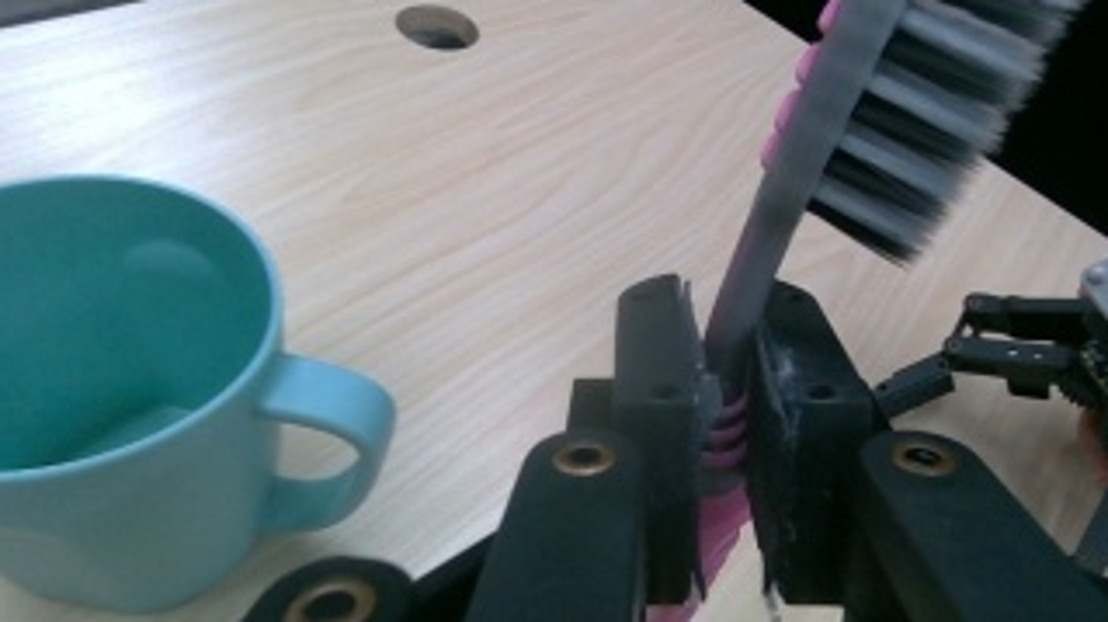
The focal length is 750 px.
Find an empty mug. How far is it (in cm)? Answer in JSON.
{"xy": [81, 380], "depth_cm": 22.4}
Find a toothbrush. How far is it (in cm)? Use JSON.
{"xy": [901, 67], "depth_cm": 8.0}
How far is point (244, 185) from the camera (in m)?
0.33
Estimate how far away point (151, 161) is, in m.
0.32
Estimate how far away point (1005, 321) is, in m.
0.33
